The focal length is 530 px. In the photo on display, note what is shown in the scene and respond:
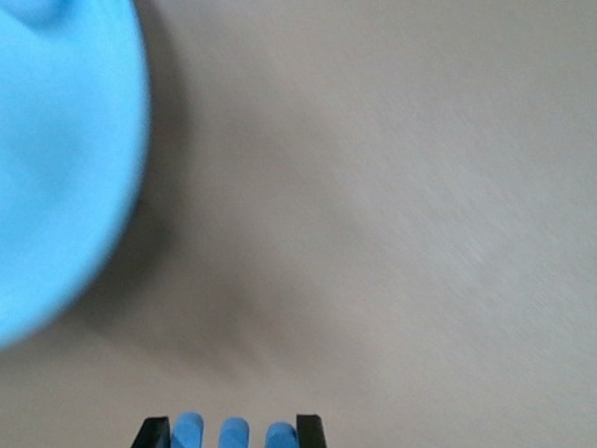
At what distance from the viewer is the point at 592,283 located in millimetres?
204

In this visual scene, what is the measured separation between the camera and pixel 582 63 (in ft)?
0.641

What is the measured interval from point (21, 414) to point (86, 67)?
5.76 inches

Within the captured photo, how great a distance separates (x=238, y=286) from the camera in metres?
0.206

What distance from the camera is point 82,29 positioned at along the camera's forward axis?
0.186 meters

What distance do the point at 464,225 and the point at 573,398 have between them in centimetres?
8.2

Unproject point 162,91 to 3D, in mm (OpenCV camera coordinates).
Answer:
(-51, -49, 197)

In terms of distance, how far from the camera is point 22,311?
0.203m

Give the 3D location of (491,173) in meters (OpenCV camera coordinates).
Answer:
(0.071, -0.018, 0.200)

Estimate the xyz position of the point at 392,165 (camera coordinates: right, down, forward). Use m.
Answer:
(0.035, -0.022, 0.200)

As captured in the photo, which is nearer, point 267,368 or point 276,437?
point 276,437

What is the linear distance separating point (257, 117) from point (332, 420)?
0.405ft

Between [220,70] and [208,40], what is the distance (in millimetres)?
12

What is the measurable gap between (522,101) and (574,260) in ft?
0.206

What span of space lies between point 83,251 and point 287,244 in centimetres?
7.9

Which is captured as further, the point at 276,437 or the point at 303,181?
the point at 303,181

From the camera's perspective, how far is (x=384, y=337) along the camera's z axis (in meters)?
0.207

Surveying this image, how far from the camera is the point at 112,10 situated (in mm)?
185

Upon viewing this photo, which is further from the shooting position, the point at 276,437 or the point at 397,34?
the point at 397,34

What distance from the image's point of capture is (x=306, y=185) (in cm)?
20.1

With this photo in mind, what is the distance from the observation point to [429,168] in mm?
200
